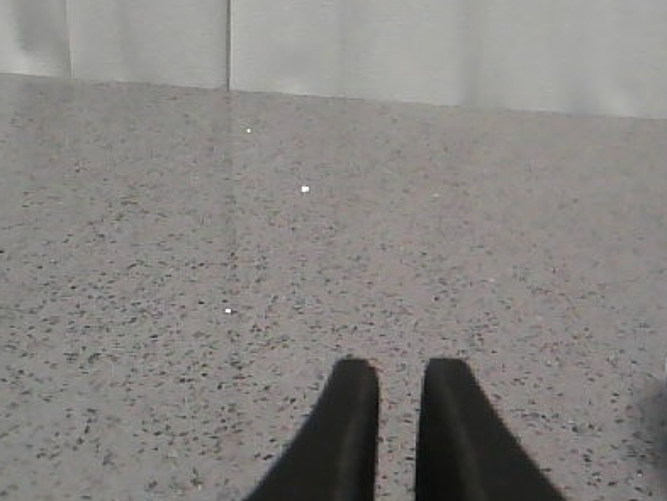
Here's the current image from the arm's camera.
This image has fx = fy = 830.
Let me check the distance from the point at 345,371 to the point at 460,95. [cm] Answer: They're about 54.8 cm apart.
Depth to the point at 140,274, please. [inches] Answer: About 14.6 in from the camera.
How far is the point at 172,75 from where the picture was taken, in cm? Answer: The point at 172,75 sits about 64.6 cm away.
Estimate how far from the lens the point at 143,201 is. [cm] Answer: Close to 44.4 cm.
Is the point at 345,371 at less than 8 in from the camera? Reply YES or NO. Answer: YES
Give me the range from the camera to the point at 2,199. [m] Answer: Close to 0.442 m.
